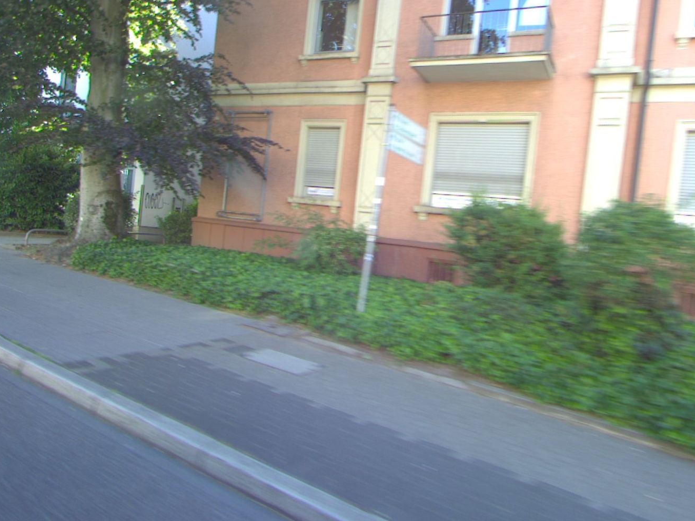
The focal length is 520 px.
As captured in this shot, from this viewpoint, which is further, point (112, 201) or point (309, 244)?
point (112, 201)

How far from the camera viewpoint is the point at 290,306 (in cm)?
751

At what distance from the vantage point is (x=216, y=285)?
880 cm

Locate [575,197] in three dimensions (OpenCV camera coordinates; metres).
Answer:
(4.55, -1.21, 10.20)

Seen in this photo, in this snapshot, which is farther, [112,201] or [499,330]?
[112,201]

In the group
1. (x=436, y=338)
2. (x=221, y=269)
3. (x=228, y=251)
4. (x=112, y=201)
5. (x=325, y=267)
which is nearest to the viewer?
(x=436, y=338)

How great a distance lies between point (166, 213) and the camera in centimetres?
2111

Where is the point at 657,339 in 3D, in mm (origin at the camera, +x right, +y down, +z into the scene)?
(3229, 798, 5309)

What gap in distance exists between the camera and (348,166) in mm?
13305

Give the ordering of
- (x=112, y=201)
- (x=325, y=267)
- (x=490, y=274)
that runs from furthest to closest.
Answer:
(x=112, y=201) → (x=325, y=267) → (x=490, y=274)

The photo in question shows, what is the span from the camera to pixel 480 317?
6.52 meters

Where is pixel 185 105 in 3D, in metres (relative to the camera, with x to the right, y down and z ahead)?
(-3.86, -3.56, 12.53)

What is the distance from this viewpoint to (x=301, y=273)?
383 inches

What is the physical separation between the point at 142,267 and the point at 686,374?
901 cm

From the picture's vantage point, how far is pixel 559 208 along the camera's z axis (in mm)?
10322

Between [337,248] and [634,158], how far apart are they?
20.5 ft

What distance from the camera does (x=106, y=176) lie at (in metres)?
11.1

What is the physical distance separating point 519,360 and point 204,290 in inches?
212

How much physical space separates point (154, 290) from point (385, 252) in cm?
508

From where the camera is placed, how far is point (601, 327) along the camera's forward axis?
5422 mm

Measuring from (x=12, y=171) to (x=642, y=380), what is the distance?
20.0 metres

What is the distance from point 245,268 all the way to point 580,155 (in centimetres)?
689
